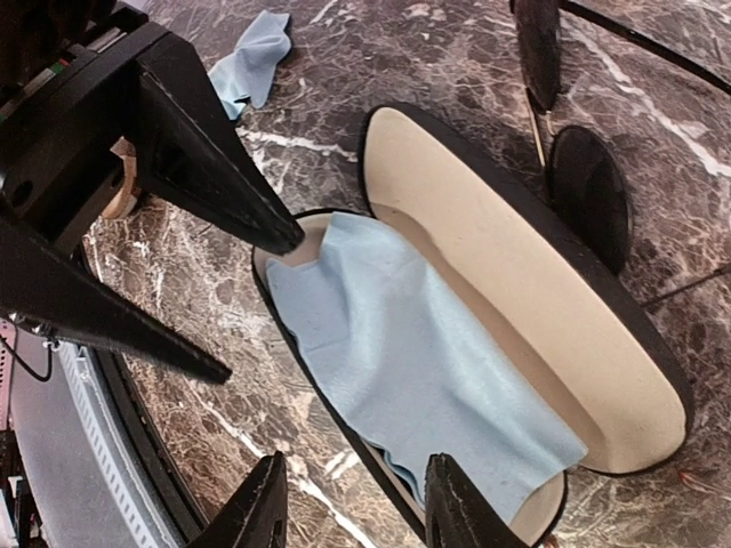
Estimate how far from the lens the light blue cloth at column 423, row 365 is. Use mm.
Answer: around 135 mm
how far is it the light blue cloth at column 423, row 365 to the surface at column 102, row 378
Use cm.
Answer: around 32.0 cm
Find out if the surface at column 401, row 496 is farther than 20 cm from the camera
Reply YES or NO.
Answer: NO
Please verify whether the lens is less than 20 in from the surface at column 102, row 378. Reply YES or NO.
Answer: YES
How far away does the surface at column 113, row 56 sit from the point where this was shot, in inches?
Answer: around 3.4 in
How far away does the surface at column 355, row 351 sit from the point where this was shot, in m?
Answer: around 0.131 m
